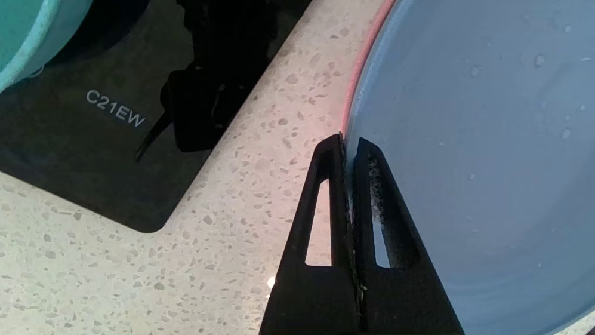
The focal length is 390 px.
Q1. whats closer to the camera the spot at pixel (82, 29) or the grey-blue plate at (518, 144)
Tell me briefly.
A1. That would be the spot at pixel (82, 29).

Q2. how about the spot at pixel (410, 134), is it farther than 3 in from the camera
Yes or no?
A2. Yes.

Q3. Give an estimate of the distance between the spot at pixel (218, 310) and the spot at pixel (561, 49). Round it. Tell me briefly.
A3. About 8 in, straight-line.

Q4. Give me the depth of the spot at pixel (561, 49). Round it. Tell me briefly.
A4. About 6 in from the camera.

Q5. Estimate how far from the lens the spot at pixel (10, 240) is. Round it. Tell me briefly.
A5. Somewhere near 7 in.

